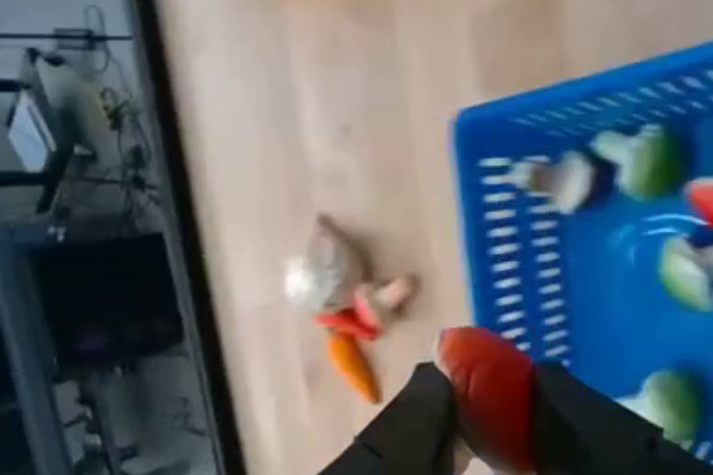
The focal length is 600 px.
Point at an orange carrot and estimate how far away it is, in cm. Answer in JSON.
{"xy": [347, 356], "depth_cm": 37.3}
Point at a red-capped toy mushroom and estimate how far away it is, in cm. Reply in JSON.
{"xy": [483, 363], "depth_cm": 9.9}
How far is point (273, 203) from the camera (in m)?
0.415
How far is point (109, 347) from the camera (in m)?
2.397
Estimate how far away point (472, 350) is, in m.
0.101
